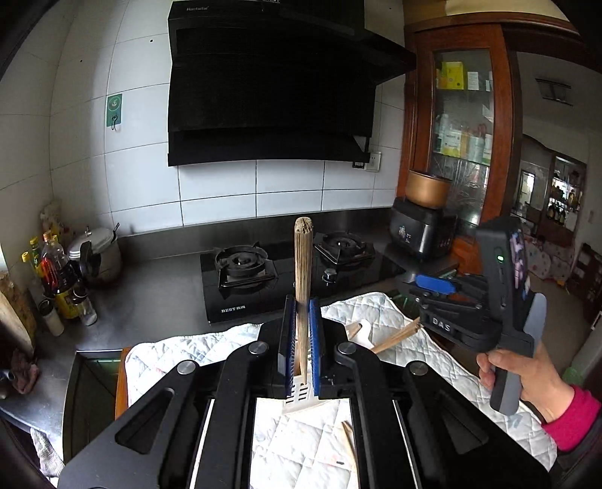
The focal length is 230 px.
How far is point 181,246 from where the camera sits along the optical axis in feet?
2.944

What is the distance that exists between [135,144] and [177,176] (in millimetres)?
238

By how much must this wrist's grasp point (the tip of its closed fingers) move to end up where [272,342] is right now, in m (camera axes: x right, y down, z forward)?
(-0.013, 0.006, -0.042)

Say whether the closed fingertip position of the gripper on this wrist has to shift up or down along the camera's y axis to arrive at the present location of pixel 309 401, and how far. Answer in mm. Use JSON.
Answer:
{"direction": "down", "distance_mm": 247}

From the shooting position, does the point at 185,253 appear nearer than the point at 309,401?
No

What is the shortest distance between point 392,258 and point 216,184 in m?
0.817

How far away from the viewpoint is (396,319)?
588 millimetres

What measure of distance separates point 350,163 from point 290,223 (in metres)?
0.435

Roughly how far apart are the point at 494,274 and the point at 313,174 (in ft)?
3.267

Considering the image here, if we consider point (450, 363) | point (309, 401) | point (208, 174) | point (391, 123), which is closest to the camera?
point (309, 401)

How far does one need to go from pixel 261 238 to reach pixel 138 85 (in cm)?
89.1

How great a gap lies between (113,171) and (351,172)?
1119 mm

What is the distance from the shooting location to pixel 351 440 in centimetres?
28.8

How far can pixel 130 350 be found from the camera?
411 millimetres

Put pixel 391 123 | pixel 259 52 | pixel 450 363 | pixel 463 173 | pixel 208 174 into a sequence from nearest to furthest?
pixel 450 363 < pixel 259 52 < pixel 208 174 < pixel 463 173 < pixel 391 123

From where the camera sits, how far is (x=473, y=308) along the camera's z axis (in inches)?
6.69

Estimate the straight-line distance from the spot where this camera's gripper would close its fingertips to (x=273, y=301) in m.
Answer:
0.580

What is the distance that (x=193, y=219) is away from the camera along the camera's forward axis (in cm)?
90.8

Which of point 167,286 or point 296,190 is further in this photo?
point 296,190

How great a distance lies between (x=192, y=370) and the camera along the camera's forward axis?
0.064m

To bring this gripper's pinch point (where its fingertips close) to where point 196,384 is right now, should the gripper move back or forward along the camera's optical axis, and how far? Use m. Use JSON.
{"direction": "back", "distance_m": 0.070}

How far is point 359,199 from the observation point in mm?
1235

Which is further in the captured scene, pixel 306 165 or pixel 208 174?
pixel 306 165

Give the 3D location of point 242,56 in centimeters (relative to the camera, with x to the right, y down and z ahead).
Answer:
(-22.3, -68.5, 62.5)

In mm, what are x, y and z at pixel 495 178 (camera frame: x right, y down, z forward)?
(865, -292, 749)

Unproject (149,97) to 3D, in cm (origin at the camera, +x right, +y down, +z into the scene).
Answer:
(-60.0, -56.7, 61.6)

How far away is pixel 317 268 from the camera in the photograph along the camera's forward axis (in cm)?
87.7
